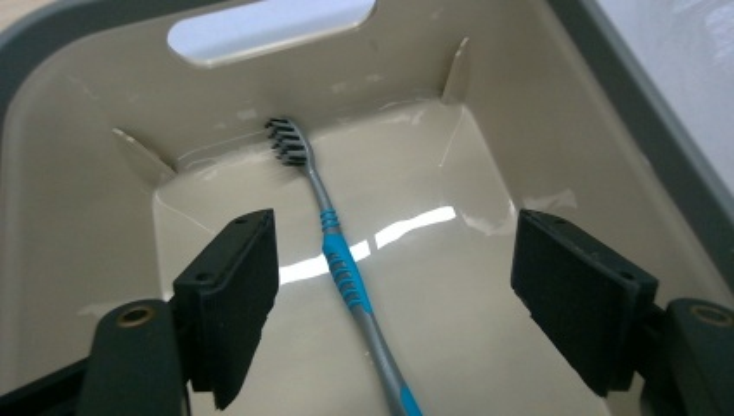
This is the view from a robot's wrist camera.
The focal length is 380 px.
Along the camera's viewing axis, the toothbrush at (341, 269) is 16.1cm out.
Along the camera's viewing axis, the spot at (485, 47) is 16.4cm out.
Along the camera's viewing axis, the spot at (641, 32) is 21.6cm out.
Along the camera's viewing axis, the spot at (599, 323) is 7.2cm out.
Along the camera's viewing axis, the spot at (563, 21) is 12.2cm out.
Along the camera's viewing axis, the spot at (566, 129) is 13.4cm out.
